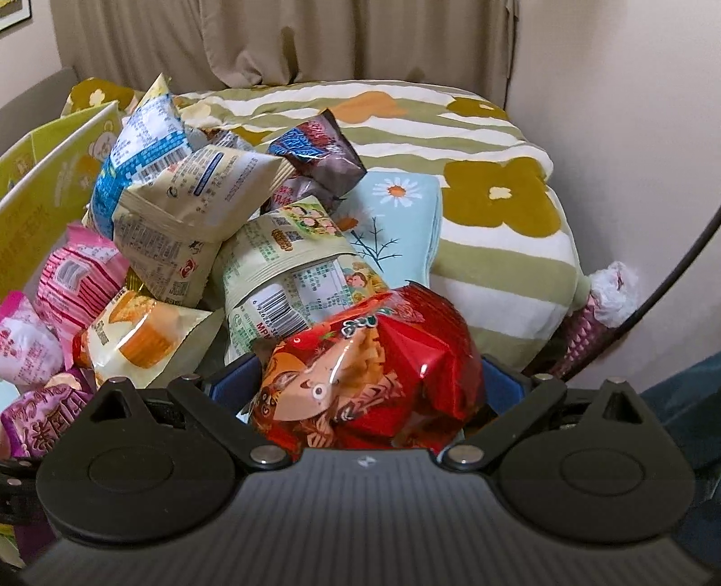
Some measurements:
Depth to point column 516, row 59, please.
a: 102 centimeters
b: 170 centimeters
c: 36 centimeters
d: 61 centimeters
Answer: a
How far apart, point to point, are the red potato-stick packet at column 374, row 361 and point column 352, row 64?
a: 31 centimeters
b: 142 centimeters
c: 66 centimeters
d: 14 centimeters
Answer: b
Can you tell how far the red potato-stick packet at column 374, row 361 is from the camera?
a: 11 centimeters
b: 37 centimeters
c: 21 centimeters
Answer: a
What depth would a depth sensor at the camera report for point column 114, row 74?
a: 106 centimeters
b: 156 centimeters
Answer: a
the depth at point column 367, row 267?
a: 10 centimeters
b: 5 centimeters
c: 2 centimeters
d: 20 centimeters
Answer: d
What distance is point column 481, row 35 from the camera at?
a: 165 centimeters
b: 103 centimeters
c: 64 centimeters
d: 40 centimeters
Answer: b
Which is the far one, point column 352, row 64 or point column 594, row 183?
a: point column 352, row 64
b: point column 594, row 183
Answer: a
